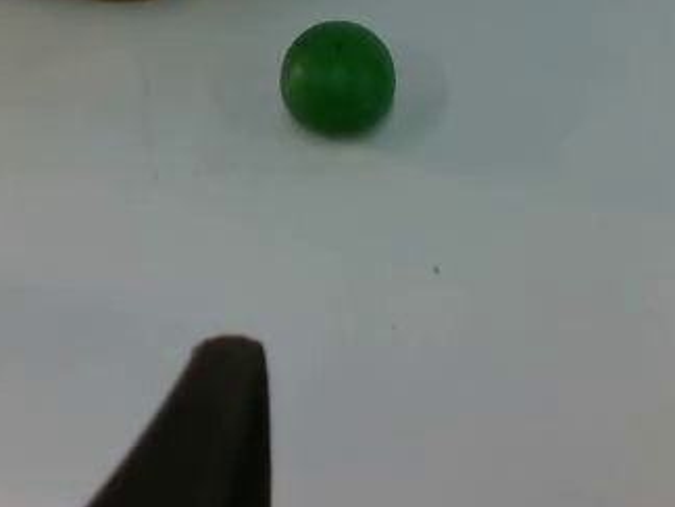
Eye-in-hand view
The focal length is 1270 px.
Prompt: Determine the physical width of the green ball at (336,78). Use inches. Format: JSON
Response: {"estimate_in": 1.6}

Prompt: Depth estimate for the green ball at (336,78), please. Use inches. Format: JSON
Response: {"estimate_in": 17.9}

